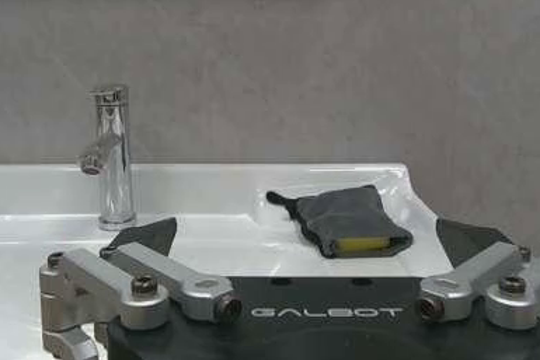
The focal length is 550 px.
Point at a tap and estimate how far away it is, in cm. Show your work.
Location: (114, 205)
Edges: (100, 88), (109, 229)
Span in pixels = √((109 − 100)² + (229 − 88)²) = 141 px
Physical span ≈ 18.9 cm
Depth = focal length × physical span ÷ span in pixels = 550 × 18.9 ÷ 141 = 73.7 cm
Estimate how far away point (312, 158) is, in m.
0.814
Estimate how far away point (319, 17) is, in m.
0.792
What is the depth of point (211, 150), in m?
0.803
